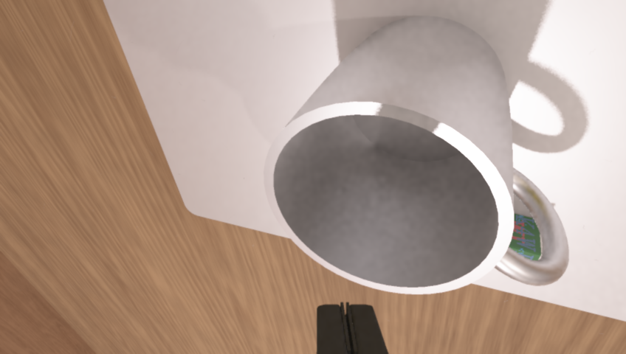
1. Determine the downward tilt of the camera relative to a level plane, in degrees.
45
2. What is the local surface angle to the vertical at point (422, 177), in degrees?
3
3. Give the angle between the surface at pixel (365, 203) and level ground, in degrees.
89
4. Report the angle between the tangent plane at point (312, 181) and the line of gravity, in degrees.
1
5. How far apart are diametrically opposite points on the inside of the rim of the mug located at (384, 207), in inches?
3.2
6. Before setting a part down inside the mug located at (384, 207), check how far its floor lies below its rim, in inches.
3.5
